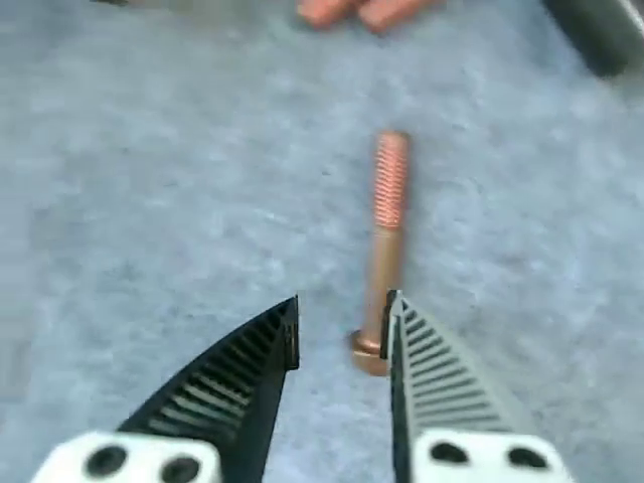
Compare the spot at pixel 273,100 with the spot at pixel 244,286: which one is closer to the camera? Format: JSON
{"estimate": "spot at pixel 273,100"}

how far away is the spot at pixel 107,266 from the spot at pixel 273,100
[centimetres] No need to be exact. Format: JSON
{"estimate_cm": 9}

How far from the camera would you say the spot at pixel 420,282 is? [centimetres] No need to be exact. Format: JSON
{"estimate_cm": 14}

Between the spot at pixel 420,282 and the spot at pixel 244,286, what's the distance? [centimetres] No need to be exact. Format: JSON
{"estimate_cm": 6}

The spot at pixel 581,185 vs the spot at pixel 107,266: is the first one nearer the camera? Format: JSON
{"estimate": true}

